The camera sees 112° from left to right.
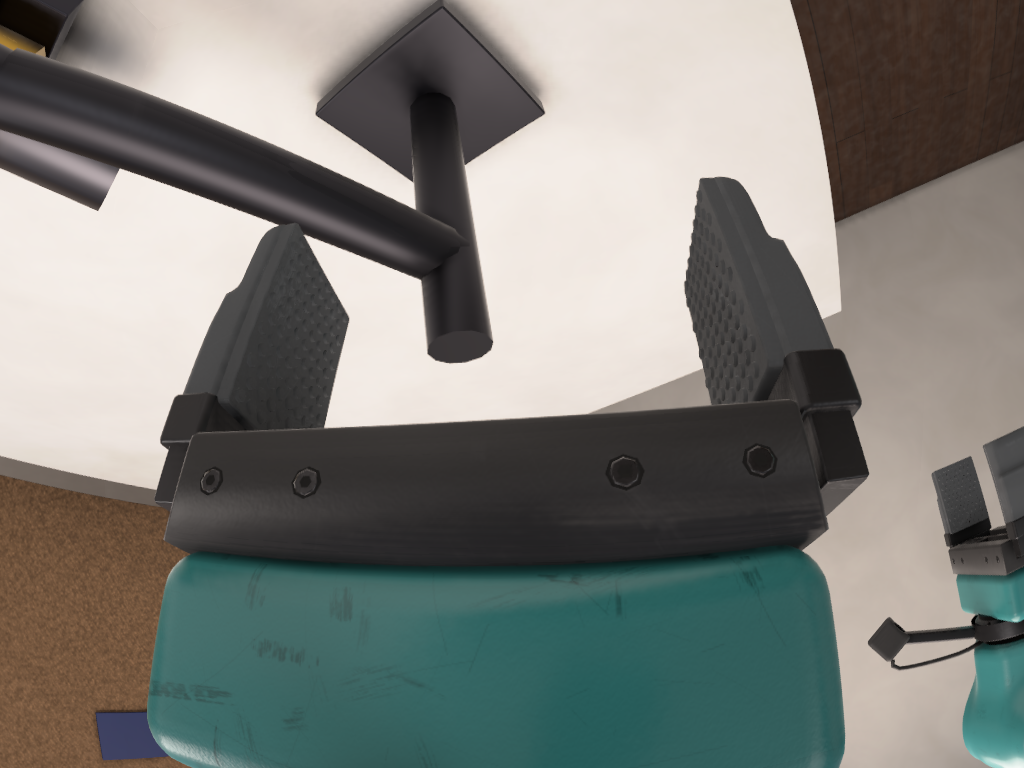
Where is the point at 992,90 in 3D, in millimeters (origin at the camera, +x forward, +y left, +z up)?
(1092, -1718, 1049)

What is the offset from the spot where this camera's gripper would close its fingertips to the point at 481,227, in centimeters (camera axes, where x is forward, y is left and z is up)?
(41.4, 3.0, 13.4)

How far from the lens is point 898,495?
145.1 cm

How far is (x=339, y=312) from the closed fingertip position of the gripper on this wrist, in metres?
0.049

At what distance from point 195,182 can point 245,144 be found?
0.091 ft

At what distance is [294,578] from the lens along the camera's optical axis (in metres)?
0.061

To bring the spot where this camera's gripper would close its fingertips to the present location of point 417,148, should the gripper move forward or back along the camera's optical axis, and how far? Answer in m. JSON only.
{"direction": "forward", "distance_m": 0.201}

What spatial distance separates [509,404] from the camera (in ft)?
3.311

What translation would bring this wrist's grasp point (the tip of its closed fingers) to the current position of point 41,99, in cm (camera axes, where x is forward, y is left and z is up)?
(-0.2, 18.3, 8.0)

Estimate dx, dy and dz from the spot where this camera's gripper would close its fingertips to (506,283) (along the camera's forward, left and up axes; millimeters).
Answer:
(516, 4, 92)

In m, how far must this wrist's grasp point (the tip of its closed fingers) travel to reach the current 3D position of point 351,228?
0.143

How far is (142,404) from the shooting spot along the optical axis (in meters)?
0.752

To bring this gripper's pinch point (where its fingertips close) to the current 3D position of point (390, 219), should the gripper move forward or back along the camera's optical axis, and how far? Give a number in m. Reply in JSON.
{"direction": "forward", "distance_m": 0.124}

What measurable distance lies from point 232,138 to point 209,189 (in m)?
0.025

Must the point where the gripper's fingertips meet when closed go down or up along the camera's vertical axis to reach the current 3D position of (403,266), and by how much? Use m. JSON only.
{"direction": "up", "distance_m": 0.030}

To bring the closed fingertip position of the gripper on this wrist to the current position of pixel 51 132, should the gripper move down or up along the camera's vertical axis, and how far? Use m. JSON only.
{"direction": "up", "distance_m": 0.069}

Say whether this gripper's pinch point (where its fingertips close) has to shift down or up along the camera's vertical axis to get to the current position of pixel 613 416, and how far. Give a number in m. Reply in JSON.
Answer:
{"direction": "down", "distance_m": 0.037}

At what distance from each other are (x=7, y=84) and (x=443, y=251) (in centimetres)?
23.5

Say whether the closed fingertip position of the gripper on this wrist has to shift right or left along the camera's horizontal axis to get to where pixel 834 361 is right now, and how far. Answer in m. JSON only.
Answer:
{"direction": "right", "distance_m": 0.055}

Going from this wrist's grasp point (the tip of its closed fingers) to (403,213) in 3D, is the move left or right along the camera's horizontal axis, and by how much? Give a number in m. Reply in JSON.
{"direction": "left", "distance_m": 0.053}
